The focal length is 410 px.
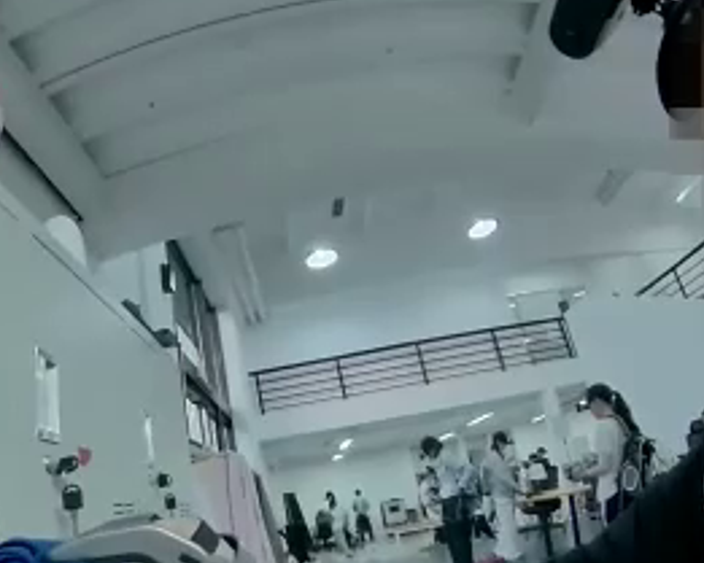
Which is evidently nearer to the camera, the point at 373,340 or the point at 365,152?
the point at 365,152

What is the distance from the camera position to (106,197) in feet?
5.176

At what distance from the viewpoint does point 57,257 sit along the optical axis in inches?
17.75

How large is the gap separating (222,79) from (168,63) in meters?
0.197

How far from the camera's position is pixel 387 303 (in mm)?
5846

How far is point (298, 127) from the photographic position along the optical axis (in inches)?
66.59

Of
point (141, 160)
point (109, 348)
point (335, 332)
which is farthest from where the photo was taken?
point (335, 332)

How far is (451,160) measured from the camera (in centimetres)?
178.3

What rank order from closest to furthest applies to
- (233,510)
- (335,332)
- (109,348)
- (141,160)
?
(109,348), (233,510), (141,160), (335,332)

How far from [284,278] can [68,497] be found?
17.527 ft

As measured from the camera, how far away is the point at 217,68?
1.420 m

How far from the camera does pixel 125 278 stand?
6.329 ft

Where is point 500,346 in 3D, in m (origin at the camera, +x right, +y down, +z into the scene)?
(2.028, 0.789, 5.792)

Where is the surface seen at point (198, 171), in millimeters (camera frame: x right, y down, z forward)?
(-587, -474, 1643)

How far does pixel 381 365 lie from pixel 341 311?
0.907m

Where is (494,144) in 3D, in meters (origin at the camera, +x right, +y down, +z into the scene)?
(0.587, -0.568, 1.810)

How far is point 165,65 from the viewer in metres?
1.334

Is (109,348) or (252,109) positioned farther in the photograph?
(252,109)

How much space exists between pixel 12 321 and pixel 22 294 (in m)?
0.044

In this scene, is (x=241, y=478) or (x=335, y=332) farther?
(x=335, y=332)

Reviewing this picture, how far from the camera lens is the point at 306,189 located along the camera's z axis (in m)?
1.684

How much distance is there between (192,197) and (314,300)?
4.202m

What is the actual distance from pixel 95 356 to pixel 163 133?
4.302ft
